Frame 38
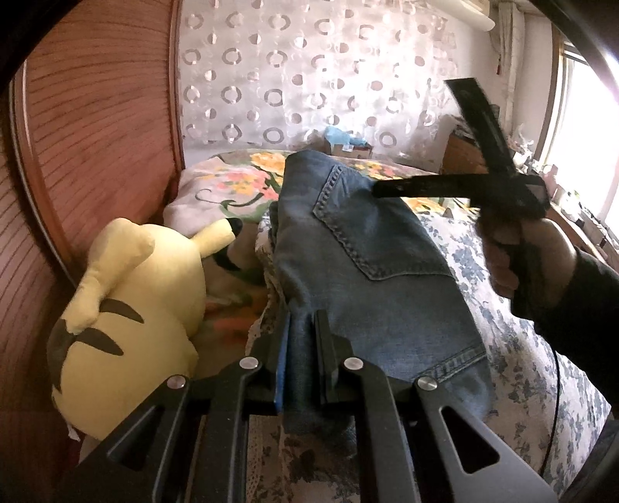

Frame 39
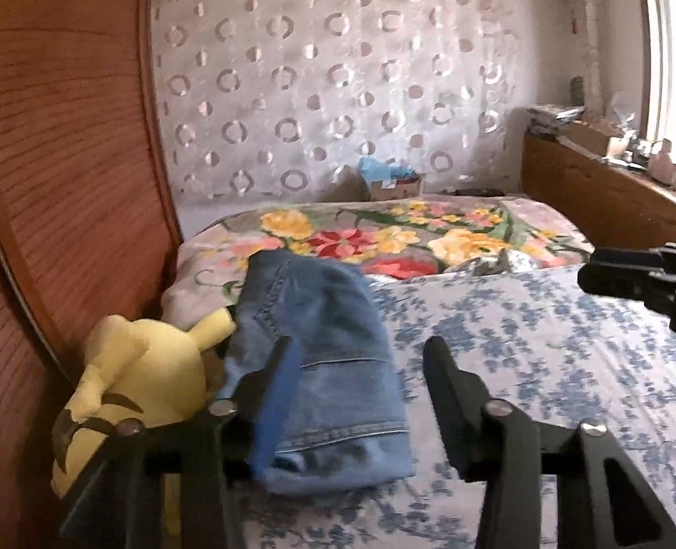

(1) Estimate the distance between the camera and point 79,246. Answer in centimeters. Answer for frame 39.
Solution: 56.4cm
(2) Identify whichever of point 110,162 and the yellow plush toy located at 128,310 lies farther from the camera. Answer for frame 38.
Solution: Point 110,162
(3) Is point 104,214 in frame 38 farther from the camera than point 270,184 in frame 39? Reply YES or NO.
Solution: NO
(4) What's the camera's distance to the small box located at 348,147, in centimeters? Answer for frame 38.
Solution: 163.4cm
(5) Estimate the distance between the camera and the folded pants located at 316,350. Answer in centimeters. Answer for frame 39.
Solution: 29.9cm
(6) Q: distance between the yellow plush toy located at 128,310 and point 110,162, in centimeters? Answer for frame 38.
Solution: 44.8cm
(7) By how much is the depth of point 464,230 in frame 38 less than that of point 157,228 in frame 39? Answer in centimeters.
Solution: 65.0cm
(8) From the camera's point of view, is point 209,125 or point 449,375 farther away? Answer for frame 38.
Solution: Point 209,125
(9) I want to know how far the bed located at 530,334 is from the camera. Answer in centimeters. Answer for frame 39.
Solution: 35.1cm
